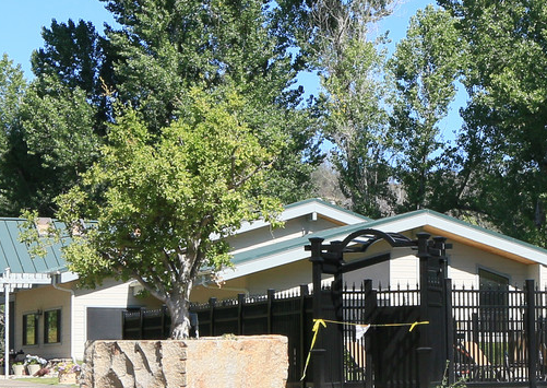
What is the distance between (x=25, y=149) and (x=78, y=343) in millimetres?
18351

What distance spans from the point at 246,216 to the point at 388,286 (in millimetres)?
13482

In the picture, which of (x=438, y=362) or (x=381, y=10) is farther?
(x=381, y=10)

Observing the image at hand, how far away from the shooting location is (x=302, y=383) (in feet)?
74.1

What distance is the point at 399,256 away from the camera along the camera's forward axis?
2920cm

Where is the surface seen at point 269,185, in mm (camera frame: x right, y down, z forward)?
(-173, -339, 45451)

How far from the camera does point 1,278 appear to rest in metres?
32.0

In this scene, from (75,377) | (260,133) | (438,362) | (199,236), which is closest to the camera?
(199,236)

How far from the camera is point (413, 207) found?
48.0 metres

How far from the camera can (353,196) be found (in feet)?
155

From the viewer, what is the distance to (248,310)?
2497 centimetres

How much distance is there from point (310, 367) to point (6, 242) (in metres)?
16.2

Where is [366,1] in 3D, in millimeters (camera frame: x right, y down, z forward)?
(3803, -7871, 48272)

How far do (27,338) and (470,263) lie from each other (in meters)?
15.4

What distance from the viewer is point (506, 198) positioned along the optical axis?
1857 inches

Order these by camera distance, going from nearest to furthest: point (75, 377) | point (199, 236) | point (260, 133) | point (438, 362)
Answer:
point (199, 236), point (438, 362), point (75, 377), point (260, 133)

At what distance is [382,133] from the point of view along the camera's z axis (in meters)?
46.5

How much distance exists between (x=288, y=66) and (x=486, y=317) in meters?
26.5

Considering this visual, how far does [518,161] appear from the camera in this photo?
158 feet

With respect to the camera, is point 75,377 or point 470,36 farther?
point 470,36

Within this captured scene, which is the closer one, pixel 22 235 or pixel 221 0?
pixel 22 235

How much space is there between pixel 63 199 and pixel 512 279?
57.2 feet

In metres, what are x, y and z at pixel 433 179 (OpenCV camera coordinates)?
(6.39, -0.58, 47.61)
